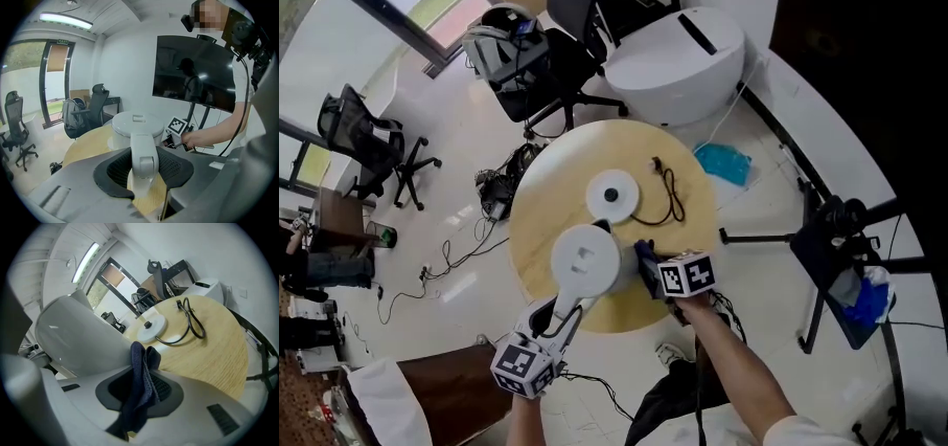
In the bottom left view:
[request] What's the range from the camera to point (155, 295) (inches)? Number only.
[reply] 76.2
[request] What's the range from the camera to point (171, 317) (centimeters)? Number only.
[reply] 22.1
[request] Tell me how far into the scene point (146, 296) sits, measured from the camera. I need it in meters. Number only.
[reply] 0.714
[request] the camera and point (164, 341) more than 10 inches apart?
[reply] nope
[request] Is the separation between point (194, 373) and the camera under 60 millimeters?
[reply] nope
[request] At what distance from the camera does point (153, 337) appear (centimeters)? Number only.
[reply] 21.2
